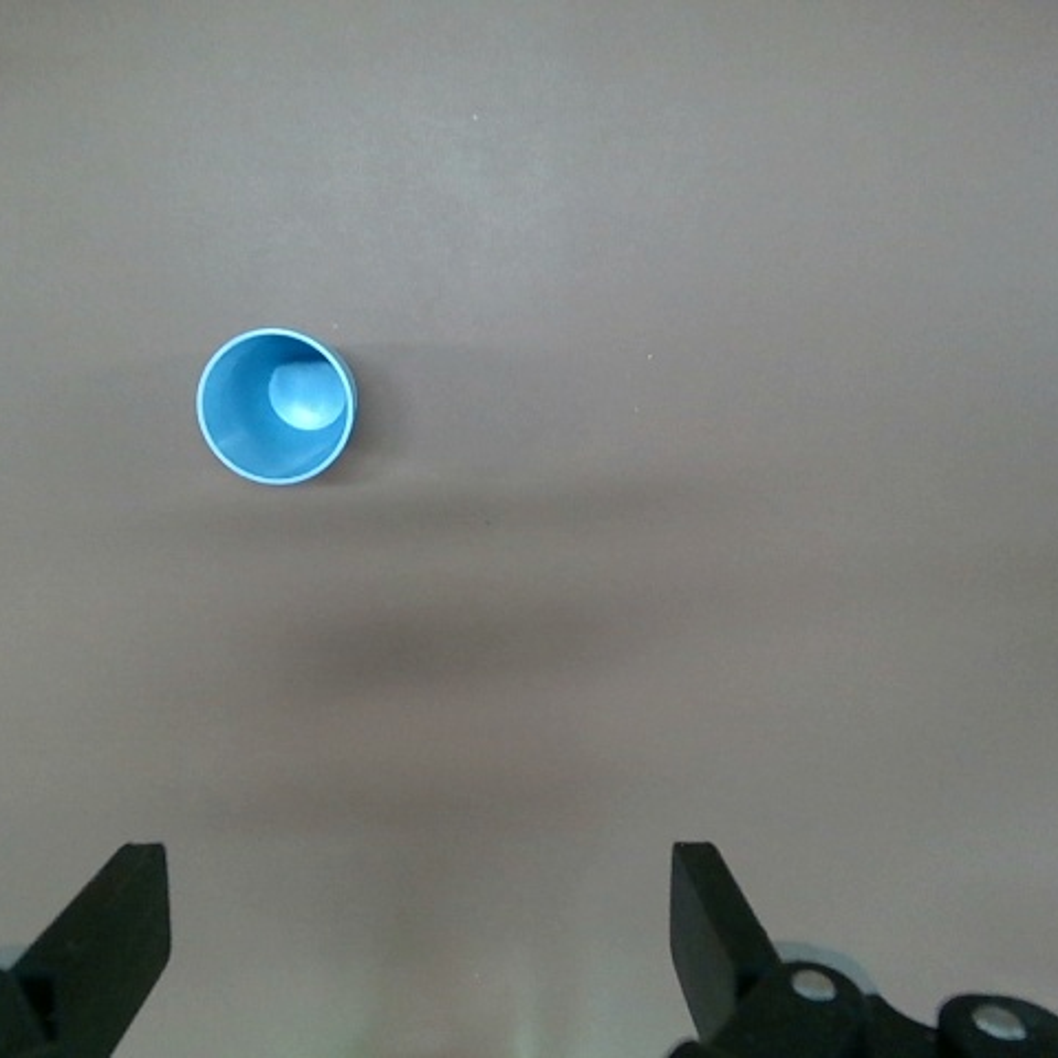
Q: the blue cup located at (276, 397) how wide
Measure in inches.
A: 3.7 inches or so.
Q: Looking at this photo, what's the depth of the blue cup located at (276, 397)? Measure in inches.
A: It's roughly 21.0 inches from the lens.
